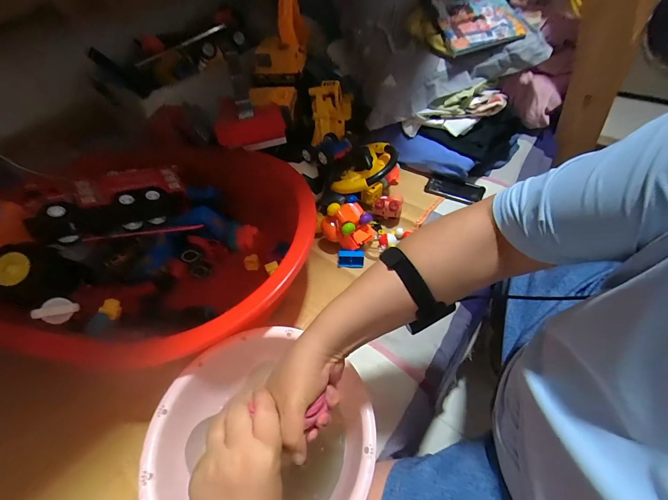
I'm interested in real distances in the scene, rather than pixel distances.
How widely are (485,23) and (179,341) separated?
101.8cm

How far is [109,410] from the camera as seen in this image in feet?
1.758

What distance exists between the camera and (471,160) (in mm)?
796

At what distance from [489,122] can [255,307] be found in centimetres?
75.3

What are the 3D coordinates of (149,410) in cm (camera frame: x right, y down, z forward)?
(-32.2, 28.0, 53.9)

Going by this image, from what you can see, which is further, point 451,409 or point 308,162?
point 451,409

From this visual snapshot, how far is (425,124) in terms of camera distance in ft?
2.744

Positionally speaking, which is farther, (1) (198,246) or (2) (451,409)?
(2) (451,409)

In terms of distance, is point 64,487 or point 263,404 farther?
point 64,487

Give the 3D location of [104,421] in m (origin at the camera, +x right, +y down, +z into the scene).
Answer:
(-0.391, 0.293, 0.527)

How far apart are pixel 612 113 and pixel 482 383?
0.924 m

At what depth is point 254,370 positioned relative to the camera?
0.539 meters

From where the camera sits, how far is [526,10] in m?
0.852

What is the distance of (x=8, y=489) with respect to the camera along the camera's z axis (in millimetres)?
469

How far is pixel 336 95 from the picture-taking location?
89.0 cm

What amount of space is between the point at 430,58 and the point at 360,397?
33.09 inches

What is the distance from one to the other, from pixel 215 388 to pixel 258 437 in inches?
9.81

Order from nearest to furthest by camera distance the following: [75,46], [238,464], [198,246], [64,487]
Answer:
[238,464], [64,487], [198,246], [75,46]

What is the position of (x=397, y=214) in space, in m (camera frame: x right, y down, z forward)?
(0.155, -0.087, 0.757)

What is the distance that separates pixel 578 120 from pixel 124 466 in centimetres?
134.8

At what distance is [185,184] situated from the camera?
70.6cm

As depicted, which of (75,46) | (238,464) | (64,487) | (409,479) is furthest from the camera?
(75,46)

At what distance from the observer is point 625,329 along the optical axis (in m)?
0.255
